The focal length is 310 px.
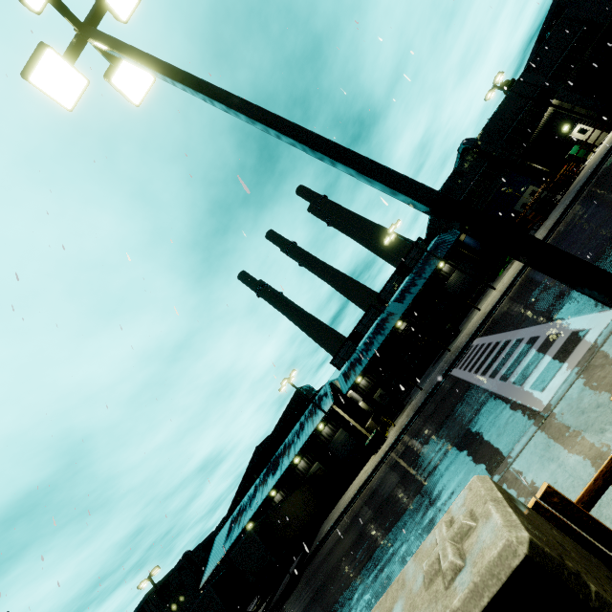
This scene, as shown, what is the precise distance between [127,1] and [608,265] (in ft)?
42.1

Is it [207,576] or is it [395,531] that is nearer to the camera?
[395,531]

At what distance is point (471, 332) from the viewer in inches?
842

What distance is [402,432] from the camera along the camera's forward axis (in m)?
20.9

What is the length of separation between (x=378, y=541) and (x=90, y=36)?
15534 millimetres

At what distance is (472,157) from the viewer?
34344 mm

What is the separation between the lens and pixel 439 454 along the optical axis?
11.3 meters

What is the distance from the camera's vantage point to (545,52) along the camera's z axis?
3369 centimetres

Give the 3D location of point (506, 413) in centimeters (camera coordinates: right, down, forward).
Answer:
(553, 297, 845)

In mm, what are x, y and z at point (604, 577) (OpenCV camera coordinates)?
(1807, 1640, 1851)

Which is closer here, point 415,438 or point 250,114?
point 250,114

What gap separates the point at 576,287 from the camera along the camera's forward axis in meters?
2.53

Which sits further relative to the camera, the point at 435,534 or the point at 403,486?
the point at 403,486

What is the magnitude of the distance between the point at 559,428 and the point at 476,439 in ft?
13.9

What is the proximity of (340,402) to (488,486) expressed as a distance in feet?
116

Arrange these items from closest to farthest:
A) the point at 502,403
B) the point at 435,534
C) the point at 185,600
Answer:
1. the point at 435,534
2. the point at 502,403
3. the point at 185,600

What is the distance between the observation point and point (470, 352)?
18.6 metres

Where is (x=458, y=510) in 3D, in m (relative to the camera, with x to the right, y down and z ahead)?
(1.16, 1.55, 2.33)

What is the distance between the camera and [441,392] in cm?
1877

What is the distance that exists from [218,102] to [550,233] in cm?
2361

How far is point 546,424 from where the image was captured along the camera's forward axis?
581 cm

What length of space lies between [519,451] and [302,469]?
114ft

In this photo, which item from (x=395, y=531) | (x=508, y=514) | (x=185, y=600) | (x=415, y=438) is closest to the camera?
(x=508, y=514)
